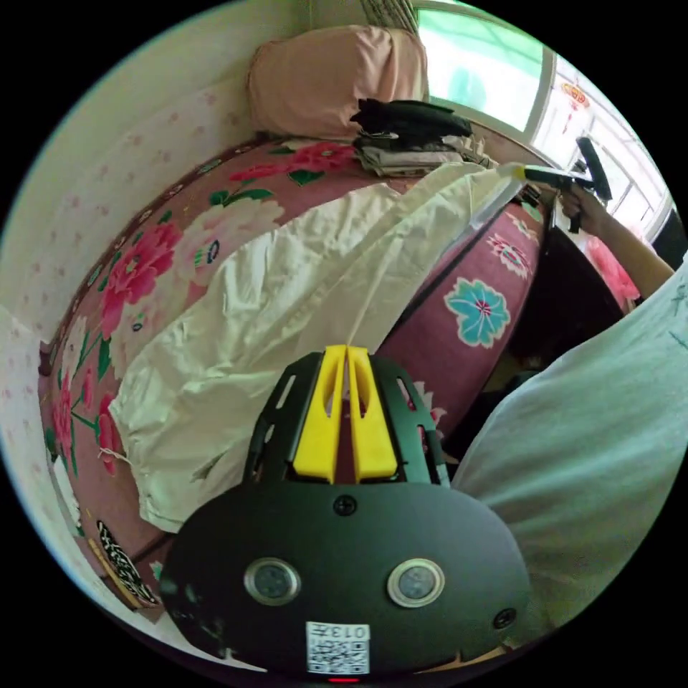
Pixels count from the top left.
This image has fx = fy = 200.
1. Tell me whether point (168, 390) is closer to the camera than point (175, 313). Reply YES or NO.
YES
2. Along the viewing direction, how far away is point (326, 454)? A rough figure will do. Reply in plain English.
About 65 mm from the camera.
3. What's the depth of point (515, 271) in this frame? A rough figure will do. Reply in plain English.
Its depth is about 420 mm.
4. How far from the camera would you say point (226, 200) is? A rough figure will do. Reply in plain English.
Approximately 579 mm.
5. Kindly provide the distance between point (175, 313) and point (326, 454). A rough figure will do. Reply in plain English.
About 564 mm, straight-line.
